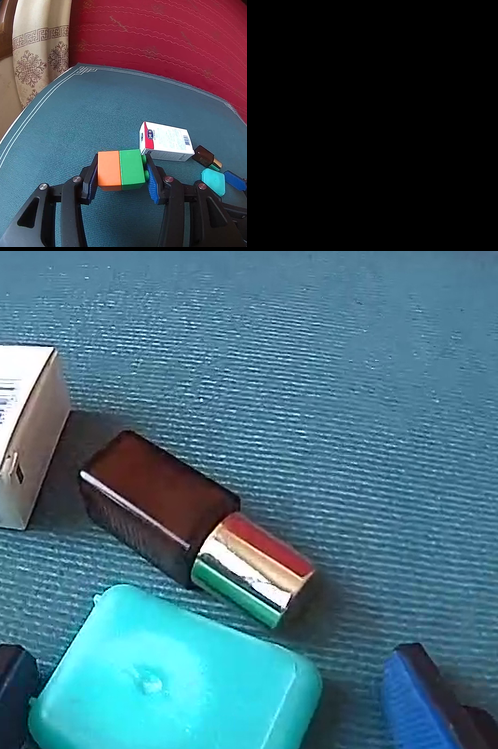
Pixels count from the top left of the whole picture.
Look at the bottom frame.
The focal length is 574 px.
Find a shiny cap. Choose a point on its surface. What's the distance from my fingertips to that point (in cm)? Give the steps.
Where the fingertips would meet: at (212, 662), depth ≈ 12.9 cm
Shiny cap: at (256, 567), depth ≈ 11.5 cm
Forward = object depth − fingertip depth = 11.5 − 12.9 = -1.4 cm
Right of the fingertips ≈ 0.9 cm
Down from the fingertips ≈ -2.4 cm
Total distance = √(forward² + right² + down²) = √((-1.4)² + 0.9² + (-2.4)²) = 2.9 cm
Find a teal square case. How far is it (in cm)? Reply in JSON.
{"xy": [178, 711], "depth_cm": 9.6}
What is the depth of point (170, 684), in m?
0.10
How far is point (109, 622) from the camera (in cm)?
10.8
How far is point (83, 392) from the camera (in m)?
0.17
